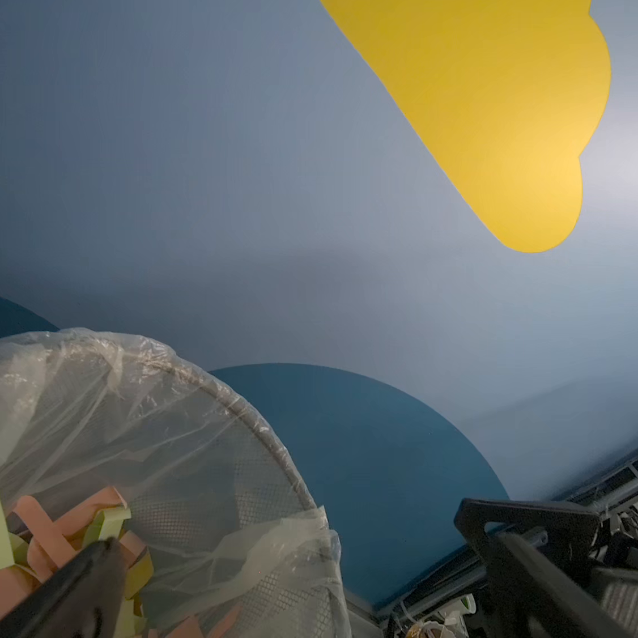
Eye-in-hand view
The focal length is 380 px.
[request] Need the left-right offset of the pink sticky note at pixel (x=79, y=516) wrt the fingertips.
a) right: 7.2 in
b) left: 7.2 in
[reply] b
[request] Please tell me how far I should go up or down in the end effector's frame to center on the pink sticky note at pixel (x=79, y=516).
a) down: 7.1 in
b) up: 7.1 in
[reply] a
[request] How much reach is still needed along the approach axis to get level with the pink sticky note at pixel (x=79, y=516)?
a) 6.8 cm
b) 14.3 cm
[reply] b
